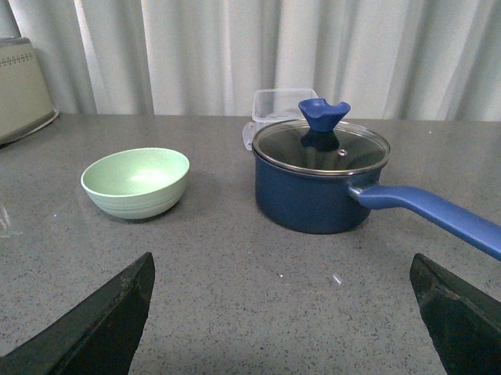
To be in line with the green bowl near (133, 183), the fingertips should slide 7.1 inches to the left.
In this image, the depth of the green bowl is roughly 17.8 inches.
